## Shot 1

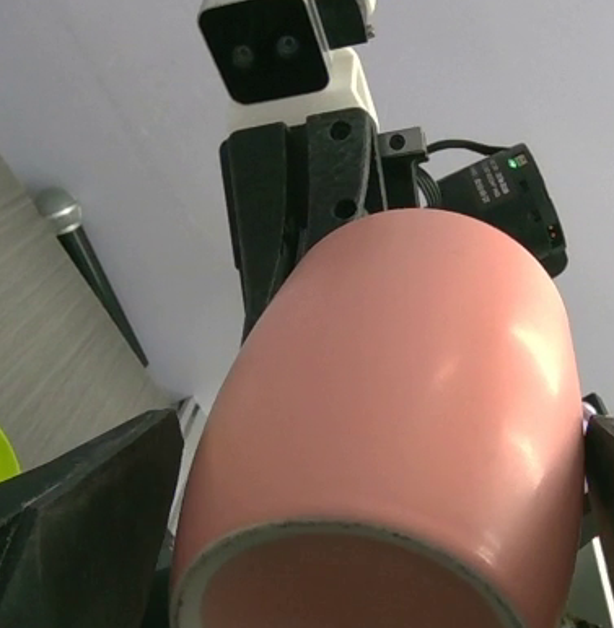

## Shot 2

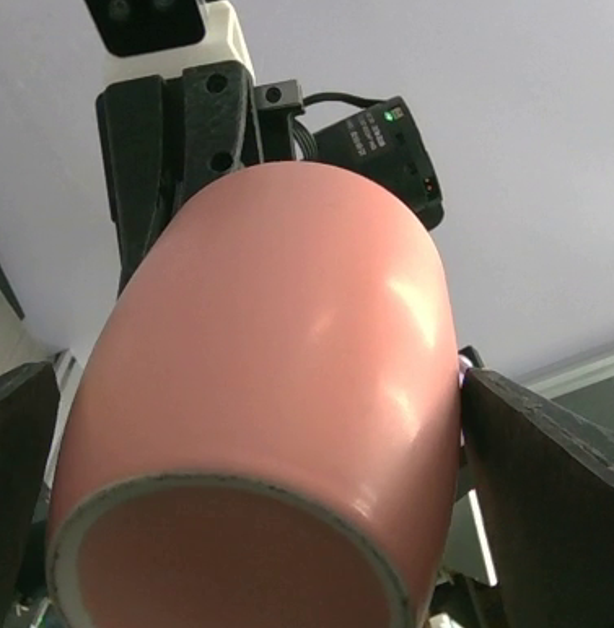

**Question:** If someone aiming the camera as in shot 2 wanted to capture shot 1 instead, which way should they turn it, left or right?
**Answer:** left

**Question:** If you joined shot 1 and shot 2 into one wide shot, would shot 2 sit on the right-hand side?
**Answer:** yes

